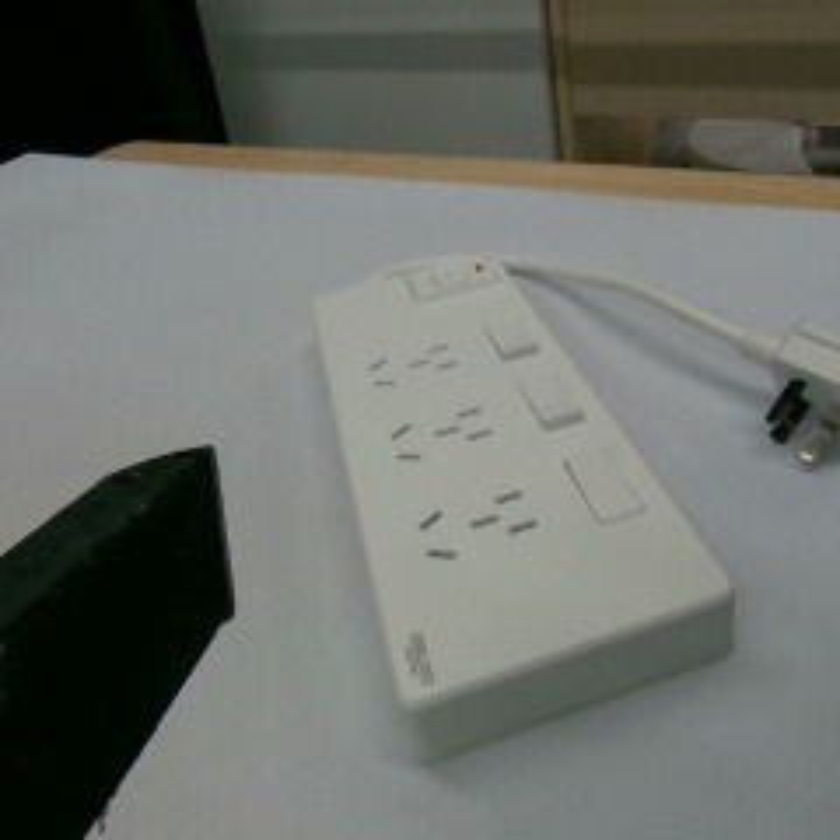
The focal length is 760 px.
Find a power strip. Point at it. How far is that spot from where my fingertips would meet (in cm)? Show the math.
Where the fingertips would meet: at (576, 463), depth: about 11.2 cm
Power strip: at (558, 593), depth: about 19.1 cm
Forward = object depth - fingertip depth = 19.1 - 11.2 = 7.9 cm
Right of the fingertips: about 0.2 cm
Down from the fingertips: about 3.7 cm
Total distance = sqrt(forward^2 + right^2 + down^2) = sqrt(7.9^2 + 0.2^2 + 3.7^2) = 8.7 cm
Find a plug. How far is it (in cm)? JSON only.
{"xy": [834, 372], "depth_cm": 23.8}
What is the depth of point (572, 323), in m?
0.336
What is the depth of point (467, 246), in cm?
40.9
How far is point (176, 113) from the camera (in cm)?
154.6
